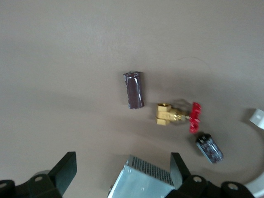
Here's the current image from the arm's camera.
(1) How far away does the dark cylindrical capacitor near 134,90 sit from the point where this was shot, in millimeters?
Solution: 272mm.
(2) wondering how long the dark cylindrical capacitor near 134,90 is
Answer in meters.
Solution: 0.063m.
